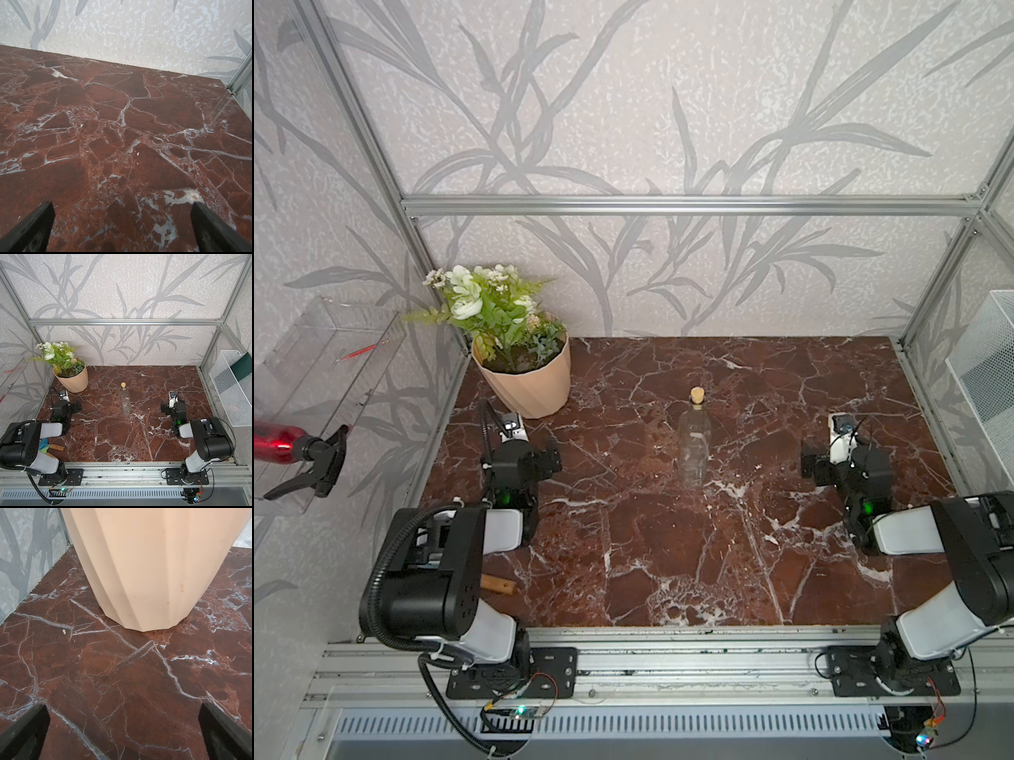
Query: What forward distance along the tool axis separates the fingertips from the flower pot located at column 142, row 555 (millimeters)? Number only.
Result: 64
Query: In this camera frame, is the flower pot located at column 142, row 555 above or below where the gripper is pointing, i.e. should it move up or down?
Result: up
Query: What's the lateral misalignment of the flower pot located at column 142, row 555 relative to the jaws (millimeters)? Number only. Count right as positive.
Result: 15
